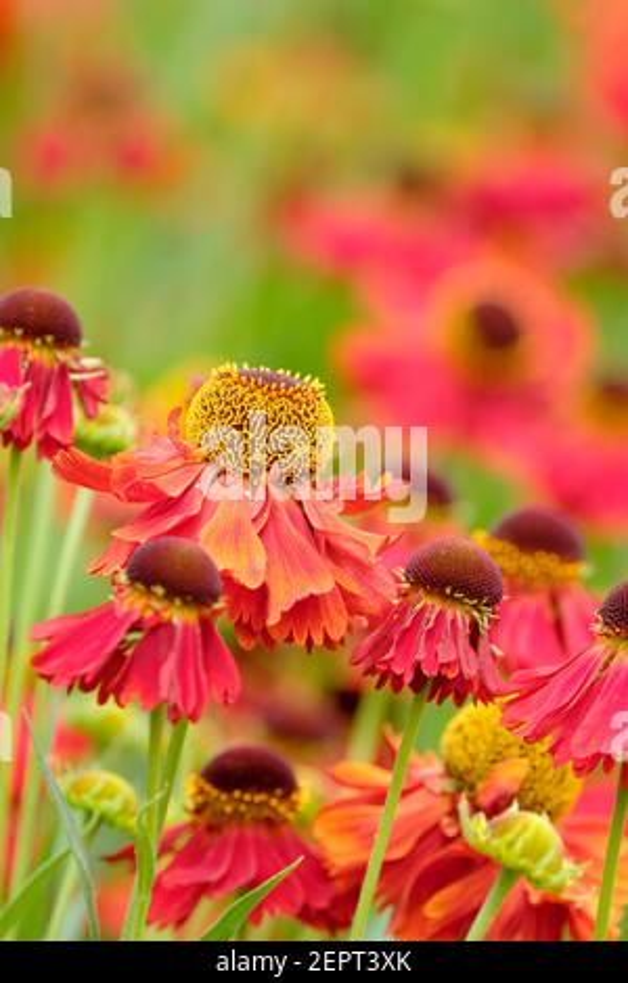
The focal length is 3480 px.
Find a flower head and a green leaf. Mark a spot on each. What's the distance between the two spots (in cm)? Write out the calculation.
Flower head: at (252, 509), depth ≈ 46.1 cm
Green leaf: at (70, 835), depth ≈ 44.2 cm
Gap in the image plane ≈ 4.7 cm
Depth gap = 46.1 - 44.2 = 1.9 cm
Straight-line distance = √(gap in the image plane² + depth gap²) = √(4.7² + 1.9²) = 5.1 cm
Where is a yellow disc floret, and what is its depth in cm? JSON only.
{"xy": [260, 421], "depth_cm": 46.9}
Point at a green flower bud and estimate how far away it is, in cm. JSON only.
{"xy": [522, 846], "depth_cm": 45.1}
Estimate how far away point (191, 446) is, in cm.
47.1
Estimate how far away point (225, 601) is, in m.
0.445
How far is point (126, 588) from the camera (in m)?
0.445
